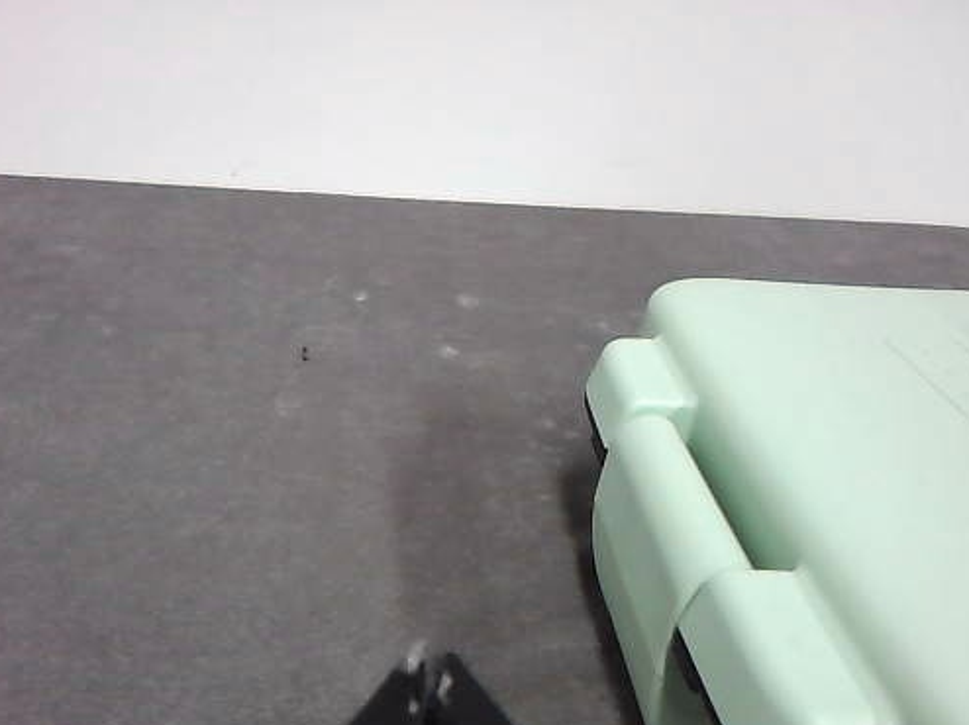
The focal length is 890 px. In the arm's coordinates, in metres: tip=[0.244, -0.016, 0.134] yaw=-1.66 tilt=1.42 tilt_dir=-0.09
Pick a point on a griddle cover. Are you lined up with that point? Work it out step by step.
Griddle cover: pixel (858, 510)
Going straight down, the gripper lands: below the picture
Gap right in the picture ~ 0.103 m
Gap up in the picture ~ 0.092 m
Picture right, in the arm's axes = (cos(yaw), sin(yaw)) = (cos(-1.66), sin(-1.66)) = (-0.089, -0.996)
Picture up, in the arm's axes = (-sin(yaw), cos(yaw)) = (0.996, -0.089)
Move = gap right * picture right + gap up * picture up = 0.103 * (-0.089, -0.996) + 0.092 * (0.996, -0.089) = (0.082, -0.111) m
Target = tip + move = (0.244, -0.016) + (0.082, -0.111) = (0.326, -0.127) m
Distance to move = sqrt(0.082**2 + (-0.111)**2) = 0.138 m
Lined up (within 0.02 m)? 0.138 >= 0.02, so no
